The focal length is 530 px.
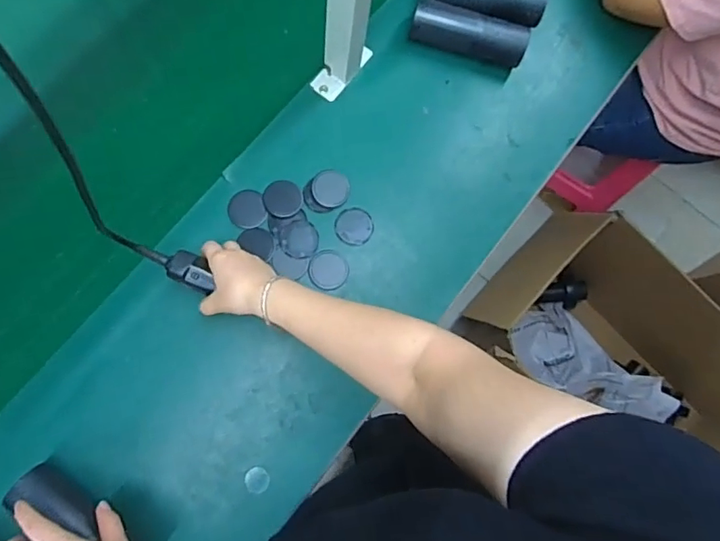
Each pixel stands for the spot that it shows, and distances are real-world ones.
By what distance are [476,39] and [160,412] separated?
0.630 meters

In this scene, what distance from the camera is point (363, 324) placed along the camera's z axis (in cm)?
45.4

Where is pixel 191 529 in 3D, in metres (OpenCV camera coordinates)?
(-0.199, 0.305, 0.626)

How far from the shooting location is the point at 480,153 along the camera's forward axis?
740 mm

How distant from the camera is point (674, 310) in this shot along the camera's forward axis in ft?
4.185

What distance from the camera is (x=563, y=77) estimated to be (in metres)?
0.779

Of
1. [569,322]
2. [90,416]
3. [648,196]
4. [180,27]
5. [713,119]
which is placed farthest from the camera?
[648,196]

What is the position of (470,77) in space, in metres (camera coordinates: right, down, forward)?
(0.160, -0.279, 0.769)

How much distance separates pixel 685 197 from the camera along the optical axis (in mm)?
1556

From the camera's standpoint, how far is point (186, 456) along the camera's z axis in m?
0.638

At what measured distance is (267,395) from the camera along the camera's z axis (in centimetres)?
65.4

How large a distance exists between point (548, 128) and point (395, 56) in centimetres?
24.1

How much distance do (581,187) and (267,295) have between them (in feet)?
3.579

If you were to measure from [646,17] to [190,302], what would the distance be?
0.742 meters

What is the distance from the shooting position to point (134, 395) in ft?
2.103

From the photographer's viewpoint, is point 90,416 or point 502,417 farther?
point 90,416

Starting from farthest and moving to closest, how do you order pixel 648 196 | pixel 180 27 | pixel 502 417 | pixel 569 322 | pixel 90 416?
pixel 648 196, pixel 569 322, pixel 180 27, pixel 90 416, pixel 502 417

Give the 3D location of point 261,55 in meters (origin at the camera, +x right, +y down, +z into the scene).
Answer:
(-0.140, -0.305, 0.751)

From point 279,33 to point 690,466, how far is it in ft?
2.356

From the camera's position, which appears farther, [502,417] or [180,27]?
[180,27]

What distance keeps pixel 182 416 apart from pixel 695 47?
3.095 ft

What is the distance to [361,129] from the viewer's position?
2.391 ft
